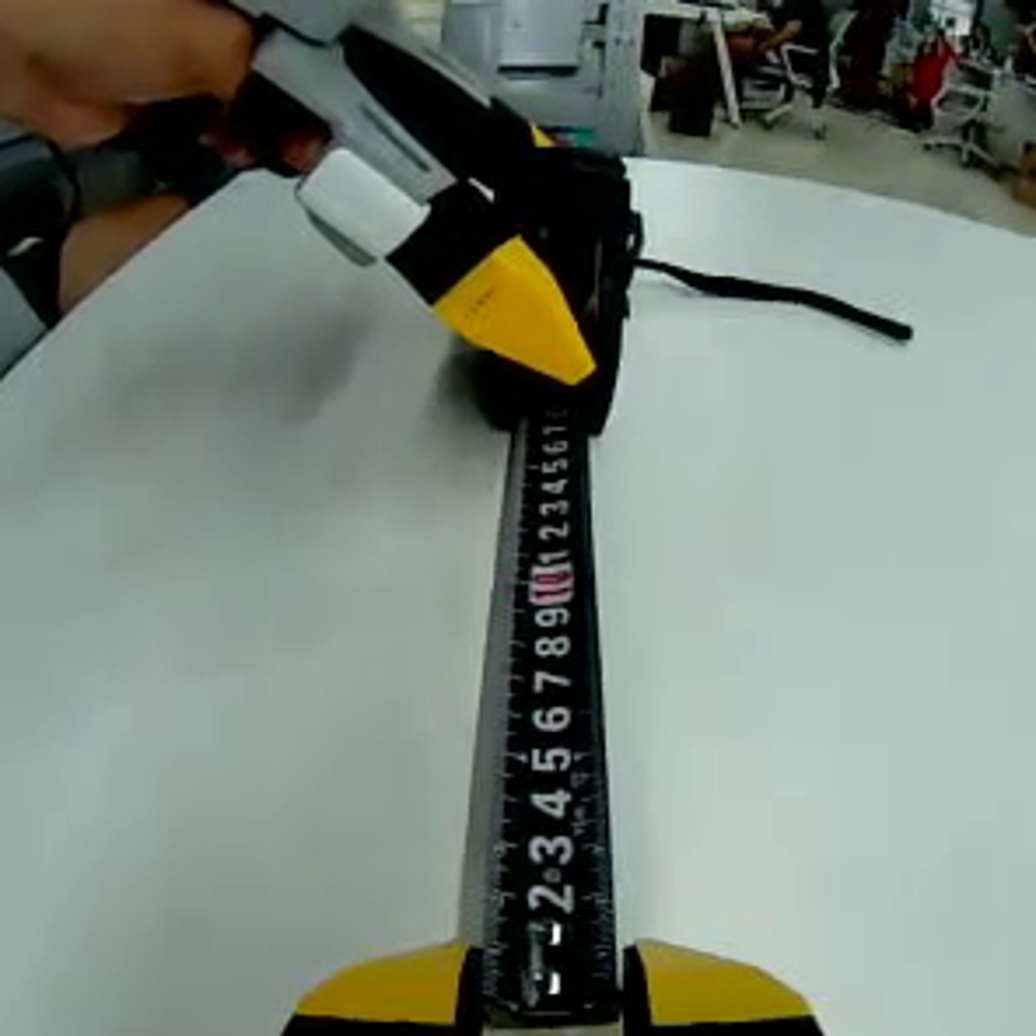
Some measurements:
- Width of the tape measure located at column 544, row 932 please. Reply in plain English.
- For the tape measure located at column 544, row 932, the width is 2.3 centimeters.
